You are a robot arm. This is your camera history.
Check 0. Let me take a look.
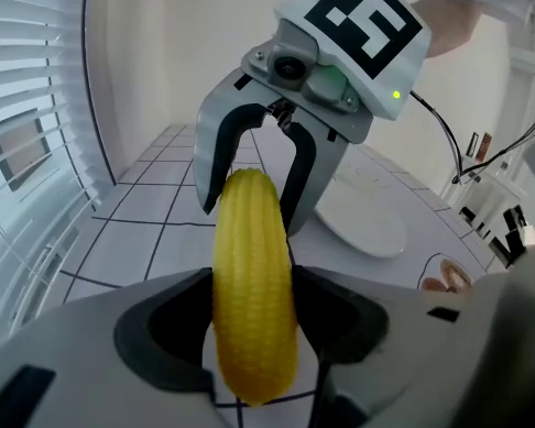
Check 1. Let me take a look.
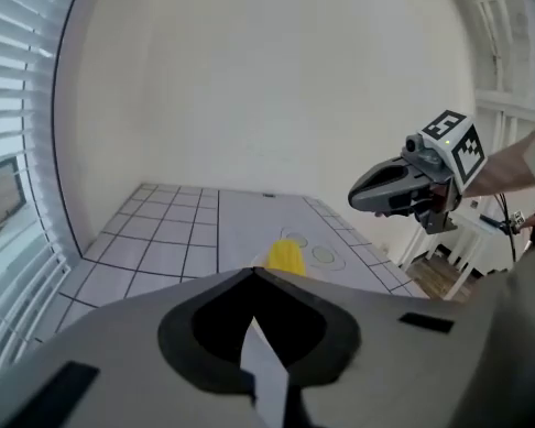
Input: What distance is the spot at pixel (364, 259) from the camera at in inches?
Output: ~13.6 inches
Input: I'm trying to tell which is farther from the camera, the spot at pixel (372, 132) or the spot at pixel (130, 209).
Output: the spot at pixel (372, 132)
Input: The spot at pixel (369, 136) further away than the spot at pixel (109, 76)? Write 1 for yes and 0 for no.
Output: 1
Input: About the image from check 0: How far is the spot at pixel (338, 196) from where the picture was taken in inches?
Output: ~8.9 inches
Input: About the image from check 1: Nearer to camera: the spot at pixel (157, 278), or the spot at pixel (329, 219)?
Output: the spot at pixel (157, 278)
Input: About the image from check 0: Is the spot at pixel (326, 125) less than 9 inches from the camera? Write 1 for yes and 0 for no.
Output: 1
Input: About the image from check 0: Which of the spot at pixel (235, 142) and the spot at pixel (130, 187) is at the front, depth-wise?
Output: the spot at pixel (235, 142)
